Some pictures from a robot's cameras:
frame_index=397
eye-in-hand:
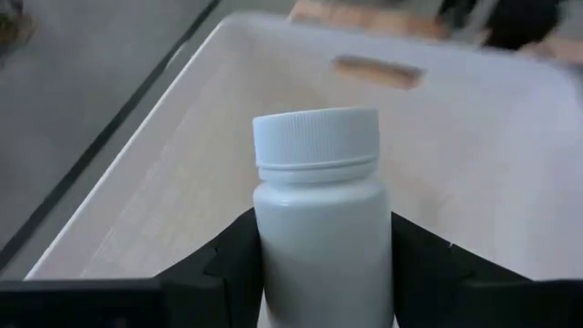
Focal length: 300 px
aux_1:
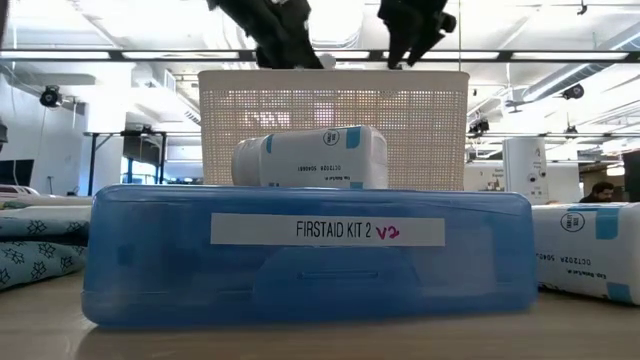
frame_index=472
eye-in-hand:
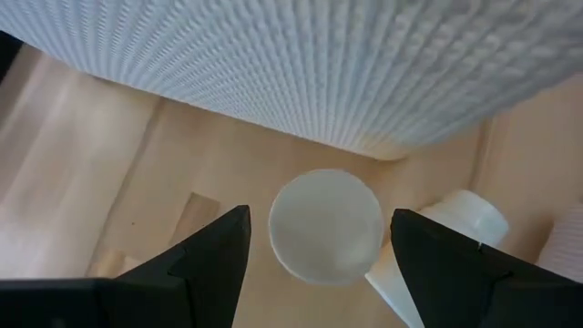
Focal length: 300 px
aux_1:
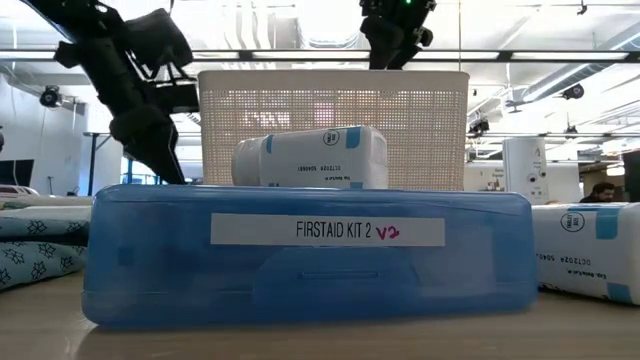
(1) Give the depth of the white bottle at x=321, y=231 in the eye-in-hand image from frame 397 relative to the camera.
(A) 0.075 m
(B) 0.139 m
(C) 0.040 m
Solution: (A)
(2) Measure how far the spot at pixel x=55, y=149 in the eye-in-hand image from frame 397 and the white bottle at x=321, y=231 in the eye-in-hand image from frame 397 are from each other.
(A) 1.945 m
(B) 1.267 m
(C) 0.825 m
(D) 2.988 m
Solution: (A)
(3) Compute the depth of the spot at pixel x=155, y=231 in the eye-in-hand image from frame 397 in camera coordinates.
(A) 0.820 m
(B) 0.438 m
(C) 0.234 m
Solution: (C)
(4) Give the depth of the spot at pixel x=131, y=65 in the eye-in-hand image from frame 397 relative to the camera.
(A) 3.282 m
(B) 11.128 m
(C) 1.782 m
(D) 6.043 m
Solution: (C)
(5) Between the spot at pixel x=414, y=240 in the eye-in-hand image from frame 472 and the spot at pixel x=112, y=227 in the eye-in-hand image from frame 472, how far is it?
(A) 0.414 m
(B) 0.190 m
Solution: (B)
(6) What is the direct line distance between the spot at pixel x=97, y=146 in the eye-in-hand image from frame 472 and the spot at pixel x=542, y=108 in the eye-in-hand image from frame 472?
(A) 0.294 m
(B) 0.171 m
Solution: (A)
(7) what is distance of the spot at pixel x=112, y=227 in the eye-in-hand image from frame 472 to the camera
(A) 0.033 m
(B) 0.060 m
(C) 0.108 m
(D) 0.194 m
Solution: (D)
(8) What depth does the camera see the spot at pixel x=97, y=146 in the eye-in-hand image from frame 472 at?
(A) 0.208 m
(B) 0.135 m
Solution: (A)
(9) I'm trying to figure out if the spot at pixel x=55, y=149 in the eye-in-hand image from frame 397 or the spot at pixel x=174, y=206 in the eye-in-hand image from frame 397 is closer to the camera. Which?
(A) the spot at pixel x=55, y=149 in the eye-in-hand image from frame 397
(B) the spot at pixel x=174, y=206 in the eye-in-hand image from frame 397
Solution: (B)
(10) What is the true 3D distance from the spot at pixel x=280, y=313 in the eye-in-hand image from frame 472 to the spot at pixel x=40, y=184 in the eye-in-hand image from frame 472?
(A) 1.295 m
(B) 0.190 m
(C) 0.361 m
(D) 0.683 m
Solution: (B)
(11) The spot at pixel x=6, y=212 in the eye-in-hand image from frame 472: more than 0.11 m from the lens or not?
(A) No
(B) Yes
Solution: (B)
